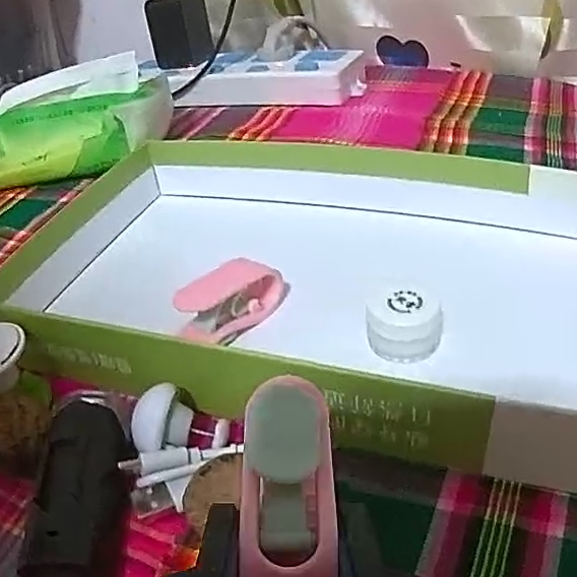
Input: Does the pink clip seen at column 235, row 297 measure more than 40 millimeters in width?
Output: No
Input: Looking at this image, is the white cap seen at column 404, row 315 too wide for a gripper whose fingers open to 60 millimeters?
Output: No
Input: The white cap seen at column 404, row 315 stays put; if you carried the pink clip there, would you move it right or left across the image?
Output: Right
